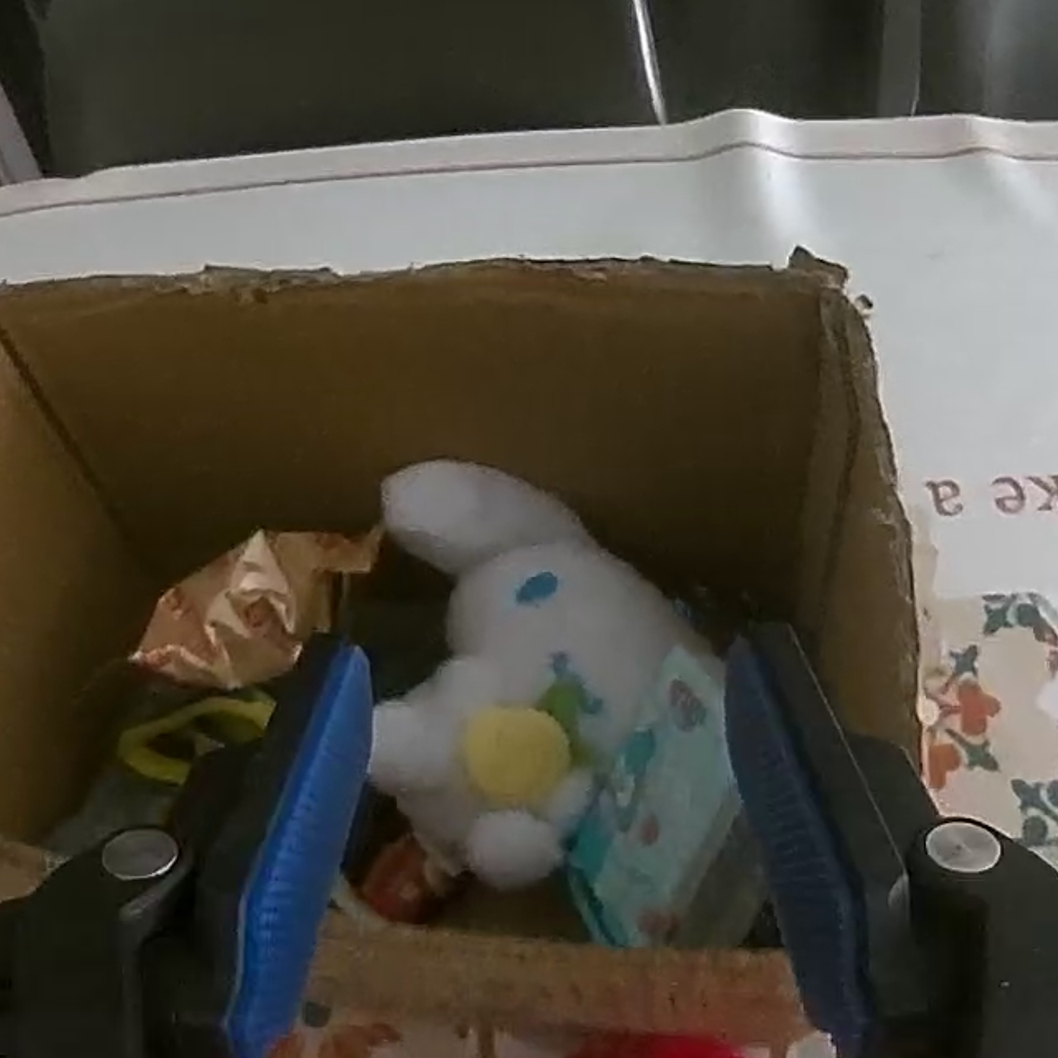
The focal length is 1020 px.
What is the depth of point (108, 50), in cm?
55.5
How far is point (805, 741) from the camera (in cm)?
9.5
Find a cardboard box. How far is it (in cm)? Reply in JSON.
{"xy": [93, 437], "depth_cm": 29.3}
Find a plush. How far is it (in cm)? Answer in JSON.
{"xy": [496, 751], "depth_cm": 23.5}
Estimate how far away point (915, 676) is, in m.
0.153
